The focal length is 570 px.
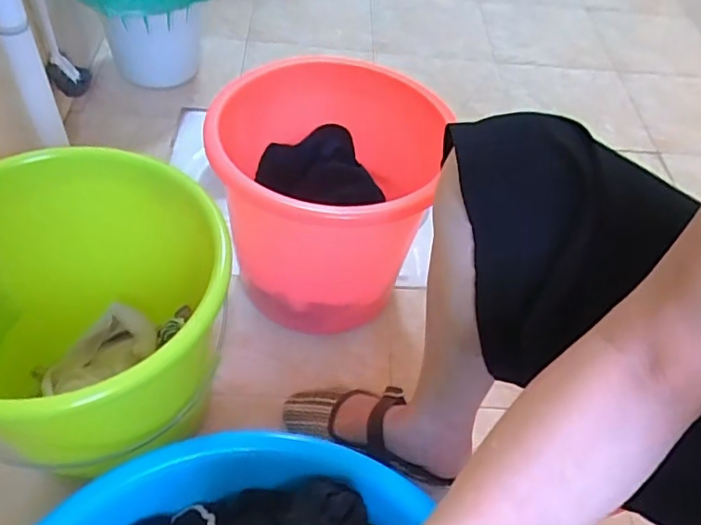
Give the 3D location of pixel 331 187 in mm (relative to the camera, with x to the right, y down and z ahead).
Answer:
(-28, -108, 826)

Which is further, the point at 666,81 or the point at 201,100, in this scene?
the point at 666,81

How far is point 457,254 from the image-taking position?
489 millimetres

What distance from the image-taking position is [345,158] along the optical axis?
831 millimetres

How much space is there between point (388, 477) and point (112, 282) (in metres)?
0.403

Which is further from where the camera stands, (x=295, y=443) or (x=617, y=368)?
(x=295, y=443)

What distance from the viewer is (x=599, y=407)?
32.2 centimetres

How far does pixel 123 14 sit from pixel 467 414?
2.896ft

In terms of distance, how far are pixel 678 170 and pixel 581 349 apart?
3.446 ft

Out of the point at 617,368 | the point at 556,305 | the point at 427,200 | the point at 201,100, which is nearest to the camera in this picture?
the point at 617,368

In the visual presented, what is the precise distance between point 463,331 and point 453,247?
0.087 meters

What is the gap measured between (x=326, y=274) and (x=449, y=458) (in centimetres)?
25.9

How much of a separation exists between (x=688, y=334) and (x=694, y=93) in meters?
1.336

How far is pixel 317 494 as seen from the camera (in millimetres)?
554

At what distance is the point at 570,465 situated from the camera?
1.045 ft

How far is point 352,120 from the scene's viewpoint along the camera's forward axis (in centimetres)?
83.0

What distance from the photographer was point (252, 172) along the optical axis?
0.865 metres

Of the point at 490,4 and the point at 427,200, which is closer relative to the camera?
the point at 427,200

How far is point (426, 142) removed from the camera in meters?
0.828

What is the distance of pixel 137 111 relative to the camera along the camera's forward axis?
1135 mm

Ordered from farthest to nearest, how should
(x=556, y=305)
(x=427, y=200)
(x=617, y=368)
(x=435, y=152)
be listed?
(x=435, y=152) → (x=427, y=200) → (x=556, y=305) → (x=617, y=368)

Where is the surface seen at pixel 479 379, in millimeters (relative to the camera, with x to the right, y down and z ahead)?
(137, 124, 619)

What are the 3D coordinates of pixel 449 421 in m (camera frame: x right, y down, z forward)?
(0.109, 0.177, 0.643)
